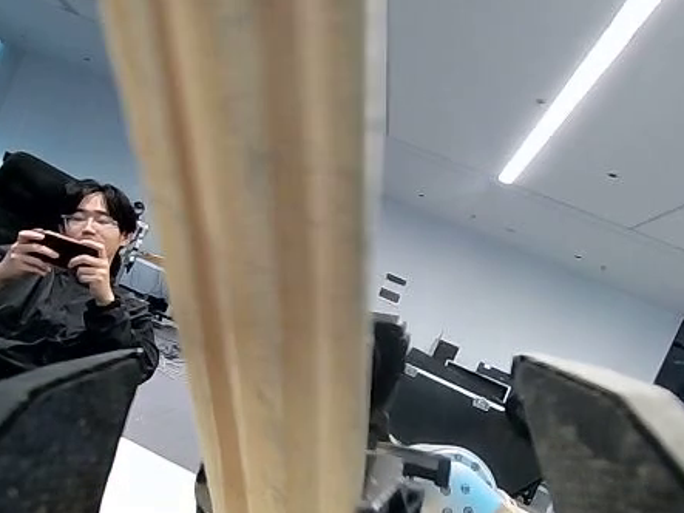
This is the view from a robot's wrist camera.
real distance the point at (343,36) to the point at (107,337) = 116.4 centimetres
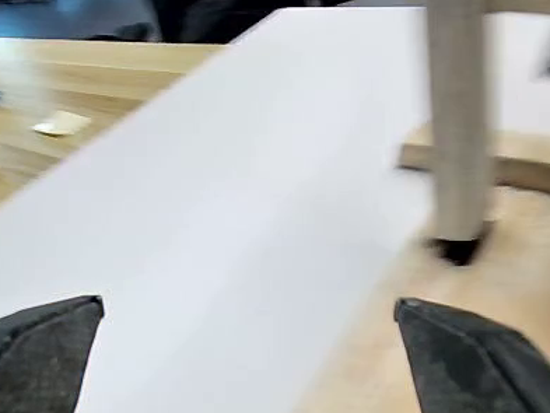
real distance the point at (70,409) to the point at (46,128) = 49.9 centimetres
